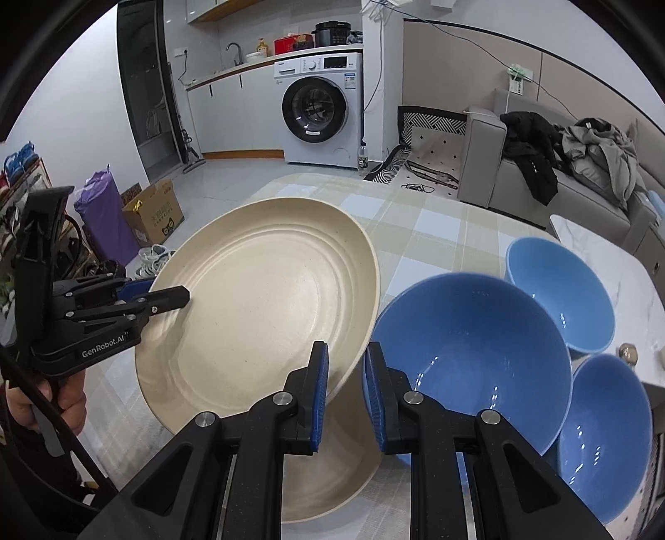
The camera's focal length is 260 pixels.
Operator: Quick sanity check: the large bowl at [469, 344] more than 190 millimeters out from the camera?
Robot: Yes
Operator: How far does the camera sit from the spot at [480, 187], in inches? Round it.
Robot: 51
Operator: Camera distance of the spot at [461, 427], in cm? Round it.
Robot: 7
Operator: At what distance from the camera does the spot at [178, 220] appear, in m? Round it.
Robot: 1.42
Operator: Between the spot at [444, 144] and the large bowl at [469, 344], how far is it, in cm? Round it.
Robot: 222
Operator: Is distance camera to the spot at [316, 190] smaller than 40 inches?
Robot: Yes
